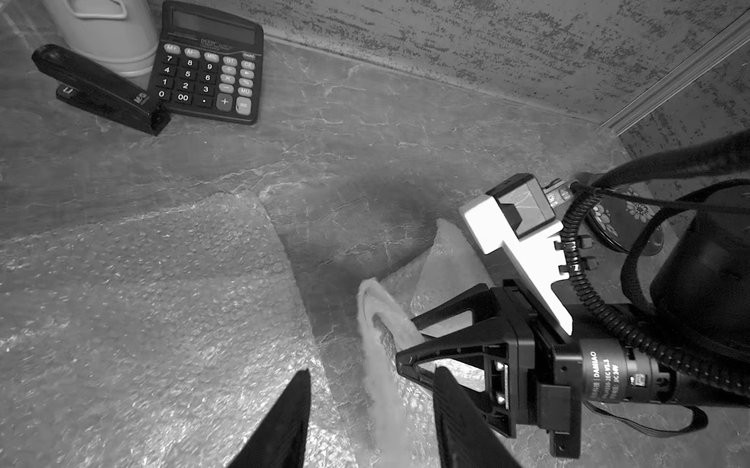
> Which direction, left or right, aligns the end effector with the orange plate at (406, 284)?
right
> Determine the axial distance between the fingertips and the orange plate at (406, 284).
That'd be 17.1 cm.
